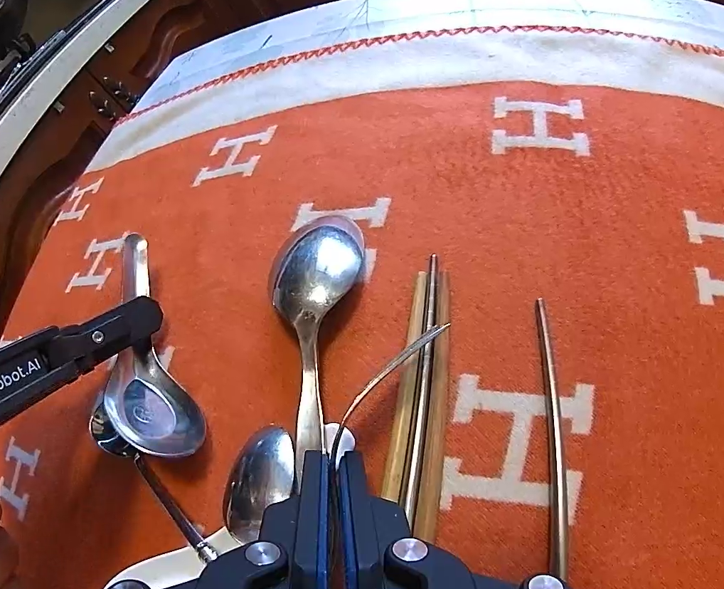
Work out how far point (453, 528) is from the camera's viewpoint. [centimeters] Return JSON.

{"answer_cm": 11.7}

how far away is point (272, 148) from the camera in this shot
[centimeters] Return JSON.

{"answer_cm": 24.3}

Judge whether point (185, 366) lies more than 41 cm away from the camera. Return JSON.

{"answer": false}

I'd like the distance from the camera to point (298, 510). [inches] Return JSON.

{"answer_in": 3.5}

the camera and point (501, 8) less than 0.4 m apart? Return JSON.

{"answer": true}

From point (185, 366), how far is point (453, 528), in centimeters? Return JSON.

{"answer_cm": 13.2}

